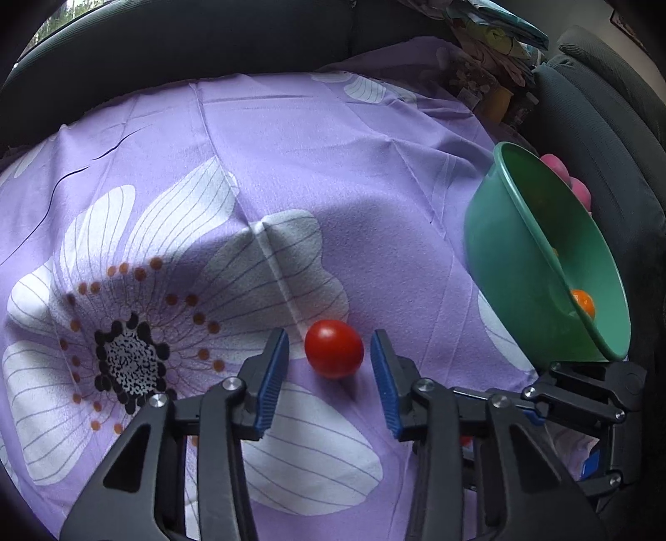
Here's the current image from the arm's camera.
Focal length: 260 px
- What does the red cherry tomato measure across?
- ~2.7 centimeters
- Could you tell me how far apart the red cherry tomato near (x=334, y=347) and the bowl near (x=500, y=232) really are?
- ~11.2 centimeters
- which is nearer, the purple floral cloth or the red cherry tomato
- the red cherry tomato
